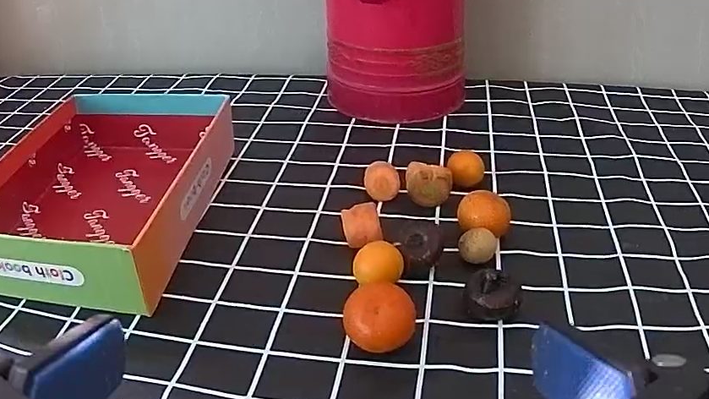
1. If you cropped inward from the left edge of this photo, which would be cut off first, the small orange located at (377, 315) or the dark fruit located at (489, 292)?
The small orange
2. Does nudging the small orange located at (377, 315) on its left side, as the camera sees it, move it closer or farther, relative to the dark fruit located at (489, 292)?
Closer
